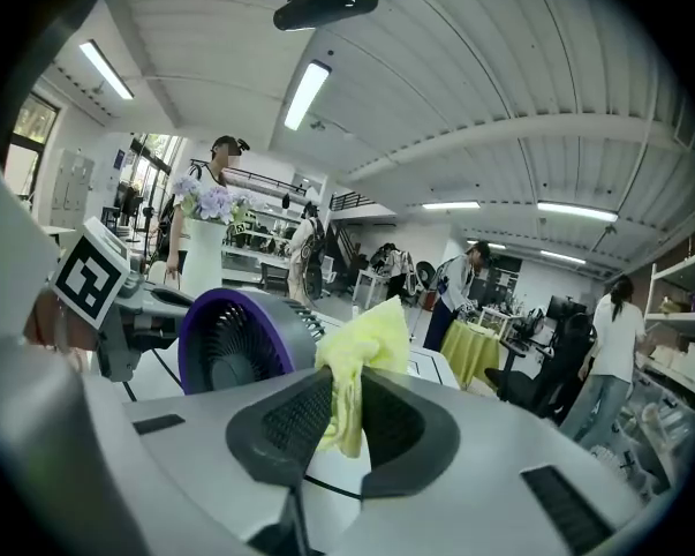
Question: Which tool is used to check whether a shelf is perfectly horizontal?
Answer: A spirit level

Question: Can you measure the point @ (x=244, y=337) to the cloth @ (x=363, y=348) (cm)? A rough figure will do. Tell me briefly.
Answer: It comes to 10 cm.

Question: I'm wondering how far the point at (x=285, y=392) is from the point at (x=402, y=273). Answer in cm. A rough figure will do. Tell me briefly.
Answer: About 348 cm apart.

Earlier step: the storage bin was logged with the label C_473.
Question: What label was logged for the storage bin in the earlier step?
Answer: C_473

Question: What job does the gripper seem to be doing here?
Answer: Picking up or wiping with a cloth

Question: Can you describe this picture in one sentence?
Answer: A gripper holds a crumpled yellow cloth near a round purple-rimmed object and a white vase of purple flowers, with several people standing in a bright workshop-like room behind.

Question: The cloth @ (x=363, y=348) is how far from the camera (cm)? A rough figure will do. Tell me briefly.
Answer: It's roughly 10 cm from the lens.

